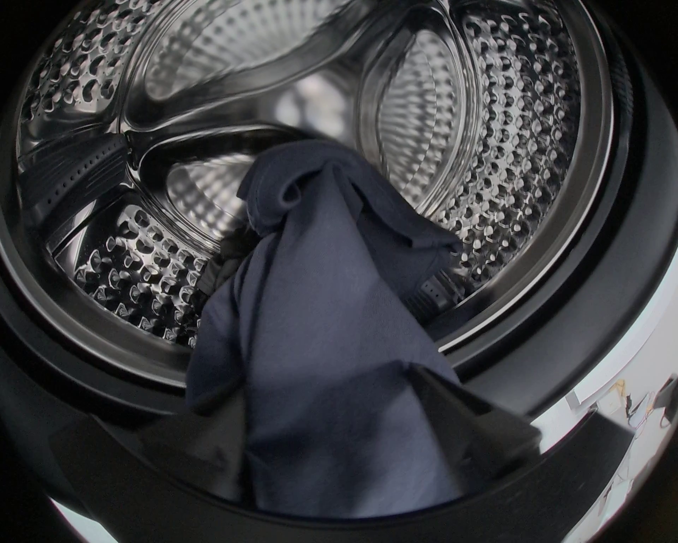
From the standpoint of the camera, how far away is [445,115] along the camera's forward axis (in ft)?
0.621

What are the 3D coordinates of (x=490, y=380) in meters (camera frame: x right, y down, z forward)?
(0.099, 0.072, 0.087)

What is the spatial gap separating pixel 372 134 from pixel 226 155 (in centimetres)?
17.6

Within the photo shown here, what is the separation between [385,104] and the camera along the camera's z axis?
0.549 ft

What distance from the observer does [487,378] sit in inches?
3.49

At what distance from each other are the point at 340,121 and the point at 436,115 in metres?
0.153

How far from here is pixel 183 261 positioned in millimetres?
197

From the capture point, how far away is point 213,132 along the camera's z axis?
5.72 inches

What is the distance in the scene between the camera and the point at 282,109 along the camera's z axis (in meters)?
0.150

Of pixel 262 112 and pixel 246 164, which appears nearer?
pixel 262 112

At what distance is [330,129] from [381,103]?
0.069m

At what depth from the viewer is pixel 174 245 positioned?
0.194 meters

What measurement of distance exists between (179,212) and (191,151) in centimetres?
9.3

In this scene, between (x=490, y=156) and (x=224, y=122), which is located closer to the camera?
(x=224, y=122)

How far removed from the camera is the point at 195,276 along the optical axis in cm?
20.6

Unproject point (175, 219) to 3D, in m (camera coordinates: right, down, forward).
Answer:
(-0.234, -0.074, 0.204)

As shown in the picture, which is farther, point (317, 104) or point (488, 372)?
point (317, 104)

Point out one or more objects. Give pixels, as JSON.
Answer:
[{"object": "door seal", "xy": [580, 311]}, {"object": "drum", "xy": [523, 142]}]
